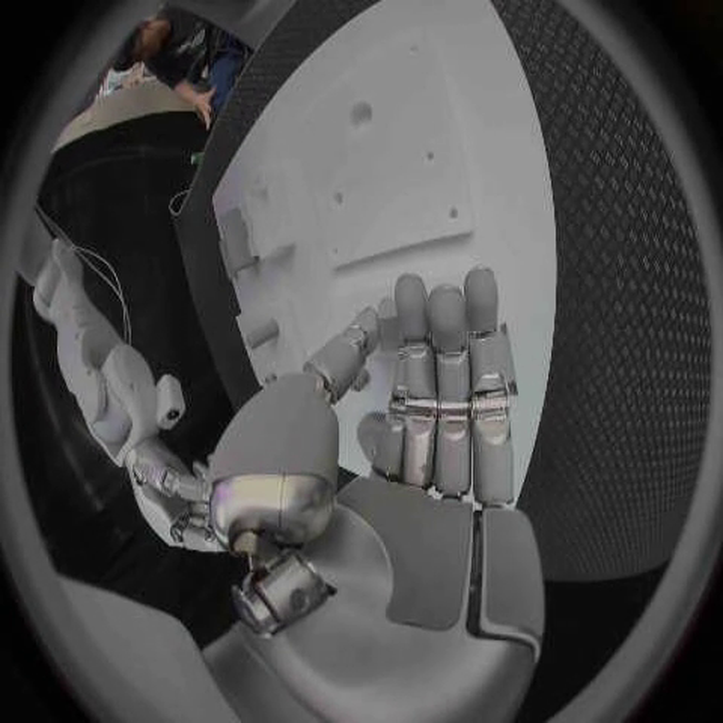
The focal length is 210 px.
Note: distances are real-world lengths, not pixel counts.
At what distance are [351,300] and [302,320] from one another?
74mm

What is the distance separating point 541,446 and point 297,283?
25.5 centimetres

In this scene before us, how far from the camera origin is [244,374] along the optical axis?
1.294ft

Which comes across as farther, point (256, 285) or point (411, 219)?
point (256, 285)

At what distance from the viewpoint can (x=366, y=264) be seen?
14.7cm

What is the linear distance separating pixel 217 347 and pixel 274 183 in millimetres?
451

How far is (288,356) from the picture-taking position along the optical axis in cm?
23.2

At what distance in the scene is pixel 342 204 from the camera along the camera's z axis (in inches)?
5.17

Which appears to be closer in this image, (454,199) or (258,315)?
(454,199)

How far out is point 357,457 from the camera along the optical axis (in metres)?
0.257

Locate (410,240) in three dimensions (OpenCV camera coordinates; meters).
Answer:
(0.029, -0.060, 0.117)

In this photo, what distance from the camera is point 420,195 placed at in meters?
0.103

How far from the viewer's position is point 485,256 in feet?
0.336

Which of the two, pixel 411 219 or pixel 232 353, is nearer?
pixel 411 219

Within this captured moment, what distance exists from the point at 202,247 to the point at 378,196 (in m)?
0.397

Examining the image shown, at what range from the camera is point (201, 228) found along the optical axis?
288 mm

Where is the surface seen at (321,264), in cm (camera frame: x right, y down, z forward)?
(-3.8, -6.8, 16.9)

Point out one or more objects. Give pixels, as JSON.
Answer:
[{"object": "palm", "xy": [430, 527]}]
